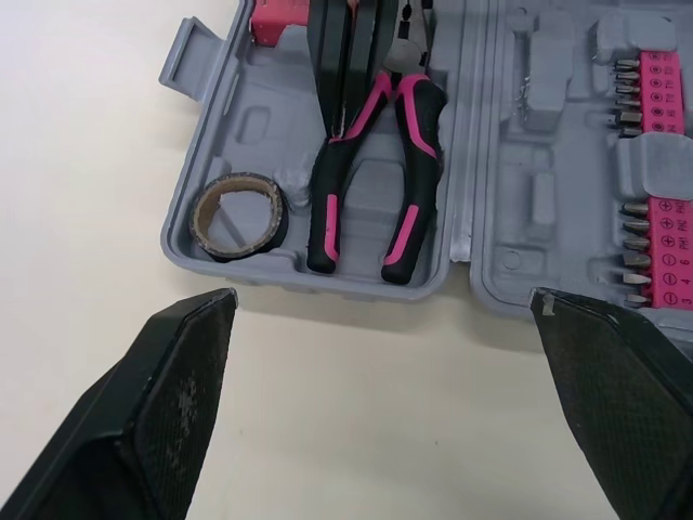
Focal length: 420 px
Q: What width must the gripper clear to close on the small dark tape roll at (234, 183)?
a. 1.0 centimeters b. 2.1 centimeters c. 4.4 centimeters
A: c. 4.4 centimeters
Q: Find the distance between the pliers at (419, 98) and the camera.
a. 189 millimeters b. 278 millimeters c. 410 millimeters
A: a. 189 millimeters
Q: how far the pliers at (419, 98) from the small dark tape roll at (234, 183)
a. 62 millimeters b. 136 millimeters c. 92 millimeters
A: c. 92 millimeters
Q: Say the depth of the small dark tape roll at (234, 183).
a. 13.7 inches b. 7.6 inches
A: b. 7.6 inches
